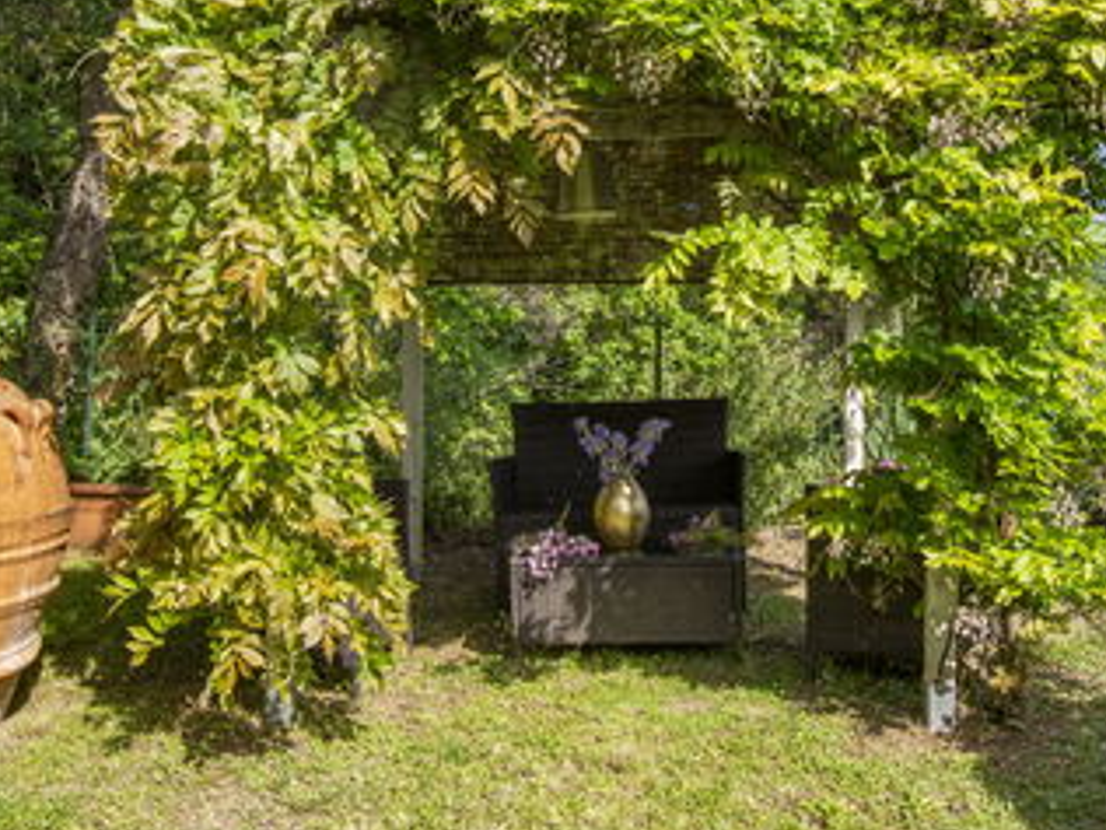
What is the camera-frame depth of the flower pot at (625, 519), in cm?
440.2
